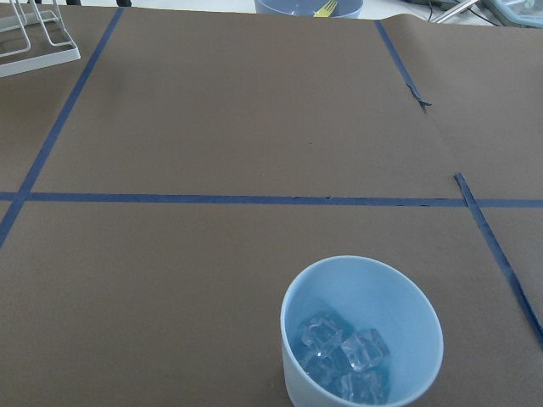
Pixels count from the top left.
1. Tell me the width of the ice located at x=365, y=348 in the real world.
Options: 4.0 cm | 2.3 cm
2.3 cm
